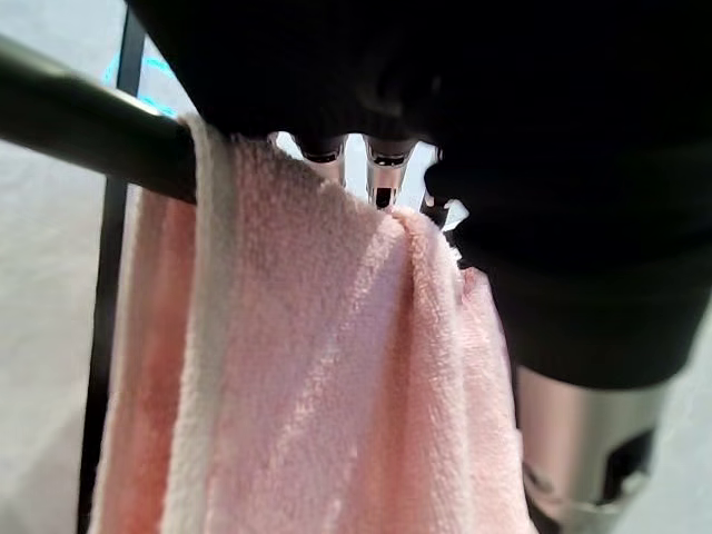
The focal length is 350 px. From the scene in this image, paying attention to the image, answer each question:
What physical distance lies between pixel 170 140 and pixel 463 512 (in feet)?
0.43

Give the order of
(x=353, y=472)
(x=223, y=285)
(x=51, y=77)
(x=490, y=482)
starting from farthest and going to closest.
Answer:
(x=490, y=482), (x=353, y=472), (x=223, y=285), (x=51, y=77)

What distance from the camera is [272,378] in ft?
0.30

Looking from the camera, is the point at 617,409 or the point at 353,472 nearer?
the point at 617,409

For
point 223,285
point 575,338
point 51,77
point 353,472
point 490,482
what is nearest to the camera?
point 51,77

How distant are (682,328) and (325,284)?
7.6 centimetres

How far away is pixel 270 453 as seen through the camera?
0.09m

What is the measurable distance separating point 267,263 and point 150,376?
0.04 metres

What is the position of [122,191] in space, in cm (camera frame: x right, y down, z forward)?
(-9.8, -4.0, 14.2)

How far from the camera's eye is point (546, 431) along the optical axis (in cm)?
7.6

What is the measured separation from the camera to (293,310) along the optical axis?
0.09 metres

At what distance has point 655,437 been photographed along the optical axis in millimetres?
72

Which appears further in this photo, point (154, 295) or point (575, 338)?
point (154, 295)

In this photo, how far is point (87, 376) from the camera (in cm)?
13.4

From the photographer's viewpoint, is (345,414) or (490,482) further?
(490,482)

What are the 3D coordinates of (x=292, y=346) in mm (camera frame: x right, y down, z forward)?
(-20, 16, 95)

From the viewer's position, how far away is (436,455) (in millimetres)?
113

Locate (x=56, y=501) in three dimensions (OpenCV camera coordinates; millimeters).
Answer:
(-112, 77, 125)

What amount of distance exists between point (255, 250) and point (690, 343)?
0.292 ft

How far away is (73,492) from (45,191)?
0.366ft

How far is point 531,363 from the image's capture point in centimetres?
7.1

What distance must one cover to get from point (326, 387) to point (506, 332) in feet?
0.18

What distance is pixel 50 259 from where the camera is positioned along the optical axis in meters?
0.13
